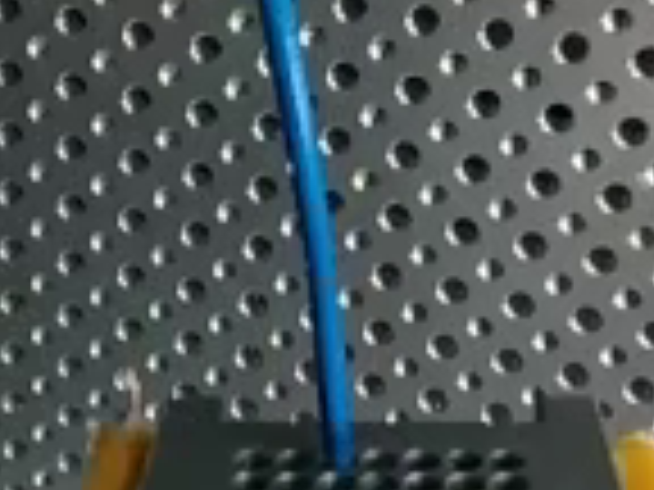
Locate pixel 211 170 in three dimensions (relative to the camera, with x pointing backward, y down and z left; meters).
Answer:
(-0.408, -0.022, 0.034)

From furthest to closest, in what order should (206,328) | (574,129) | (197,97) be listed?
(206,328) > (197,97) > (574,129)

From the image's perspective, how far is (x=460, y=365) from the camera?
0.415 meters

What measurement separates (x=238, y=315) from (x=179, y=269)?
2.3 cm

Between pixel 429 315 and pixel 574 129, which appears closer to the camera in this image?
pixel 574 129

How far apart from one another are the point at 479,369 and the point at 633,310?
51 millimetres

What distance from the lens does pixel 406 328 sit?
414 millimetres

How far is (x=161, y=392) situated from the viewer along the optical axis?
0.448 metres

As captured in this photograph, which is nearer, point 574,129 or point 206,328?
point 574,129

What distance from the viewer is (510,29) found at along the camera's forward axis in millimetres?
366

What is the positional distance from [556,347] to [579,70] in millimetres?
87

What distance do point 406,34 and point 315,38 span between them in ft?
0.089

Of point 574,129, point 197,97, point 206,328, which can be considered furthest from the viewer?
point 206,328

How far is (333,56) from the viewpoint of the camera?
1.242 ft

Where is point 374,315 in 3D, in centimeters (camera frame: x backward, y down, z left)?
(-41.4, 2.1, -1.5)

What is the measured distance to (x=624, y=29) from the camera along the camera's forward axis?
0.357 meters

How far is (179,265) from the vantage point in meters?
0.424

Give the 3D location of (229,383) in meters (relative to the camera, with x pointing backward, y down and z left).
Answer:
(-0.440, 0.045, 0.031)

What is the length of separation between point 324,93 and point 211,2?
4.0 cm

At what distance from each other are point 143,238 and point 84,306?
0.115 feet

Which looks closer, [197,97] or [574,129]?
[574,129]

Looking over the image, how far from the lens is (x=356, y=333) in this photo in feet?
1.376

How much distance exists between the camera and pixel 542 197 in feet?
1.257
